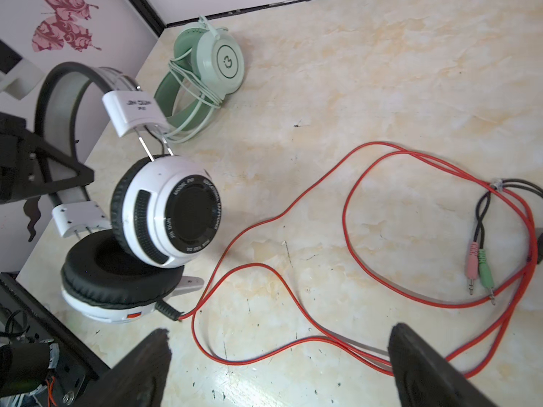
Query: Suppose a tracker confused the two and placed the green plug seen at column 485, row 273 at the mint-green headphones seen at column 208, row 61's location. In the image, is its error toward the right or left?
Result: Left
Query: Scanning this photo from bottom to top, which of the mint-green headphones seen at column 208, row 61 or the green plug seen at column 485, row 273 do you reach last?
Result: The mint-green headphones
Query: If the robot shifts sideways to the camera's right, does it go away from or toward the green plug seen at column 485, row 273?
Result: Toward
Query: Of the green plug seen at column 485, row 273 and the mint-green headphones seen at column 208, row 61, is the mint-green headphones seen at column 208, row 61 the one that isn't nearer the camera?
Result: Yes
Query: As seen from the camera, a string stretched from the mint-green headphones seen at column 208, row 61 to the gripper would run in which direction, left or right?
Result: Right
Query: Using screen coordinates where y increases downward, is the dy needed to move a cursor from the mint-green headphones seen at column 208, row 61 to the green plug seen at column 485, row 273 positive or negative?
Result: Positive
